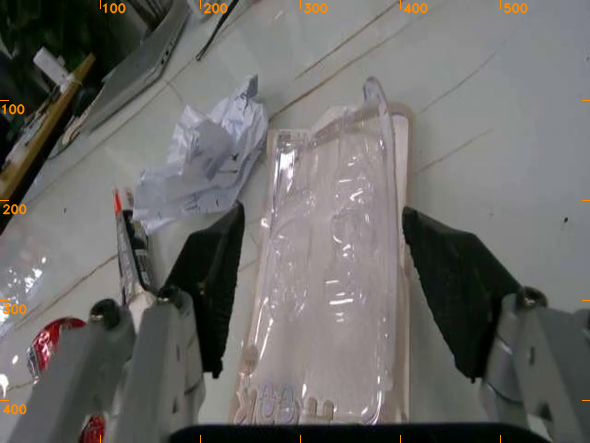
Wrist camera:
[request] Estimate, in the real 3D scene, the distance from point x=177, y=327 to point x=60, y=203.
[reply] 69.7 centimeters
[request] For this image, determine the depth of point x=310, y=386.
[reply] 15.8 centimeters
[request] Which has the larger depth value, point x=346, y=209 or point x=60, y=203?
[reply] point x=60, y=203
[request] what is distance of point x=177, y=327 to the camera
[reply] 7.9 centimeters
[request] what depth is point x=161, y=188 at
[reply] 24.3 centimeters
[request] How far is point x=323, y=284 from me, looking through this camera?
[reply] 17.6 centimeters
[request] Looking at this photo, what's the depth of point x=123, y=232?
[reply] 30.8 centimeters
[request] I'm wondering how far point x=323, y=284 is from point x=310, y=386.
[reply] 4.3 centimeters
